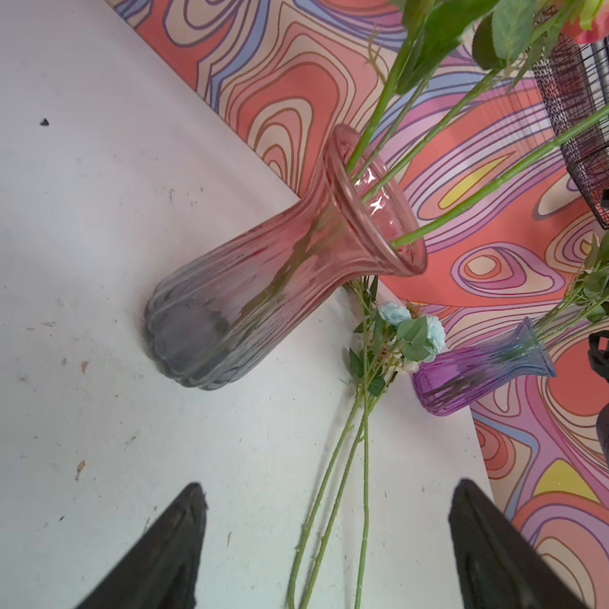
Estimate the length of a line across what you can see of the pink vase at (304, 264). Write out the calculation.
True span ≈ 21.8 cm
Endpoints: (175, 379), (395, 184)
Span in pixels = √((395 - 175)² + (379 - 184)²) = 294 px
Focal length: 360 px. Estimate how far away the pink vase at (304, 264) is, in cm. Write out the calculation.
Depth = focal length · true span / span in pixels = 360 · 21.8 / 294 = 26.7 cm
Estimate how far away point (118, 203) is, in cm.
33.0
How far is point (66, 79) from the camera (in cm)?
34.4
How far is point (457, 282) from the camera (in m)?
0.83
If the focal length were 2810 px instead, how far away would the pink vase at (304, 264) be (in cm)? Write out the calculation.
Depth = focal length · true span / span in pixels = 2810 · 21.8 / 294 = 208.4 cm
